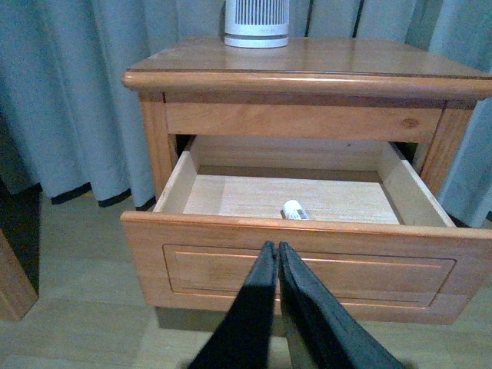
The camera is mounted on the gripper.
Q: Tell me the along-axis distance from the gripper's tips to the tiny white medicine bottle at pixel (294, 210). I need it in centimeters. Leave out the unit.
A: 28.9
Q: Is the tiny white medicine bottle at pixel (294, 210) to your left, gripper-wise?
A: No
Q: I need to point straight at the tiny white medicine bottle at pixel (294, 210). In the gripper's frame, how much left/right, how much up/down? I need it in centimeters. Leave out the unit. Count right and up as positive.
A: (6.1, -17.8)
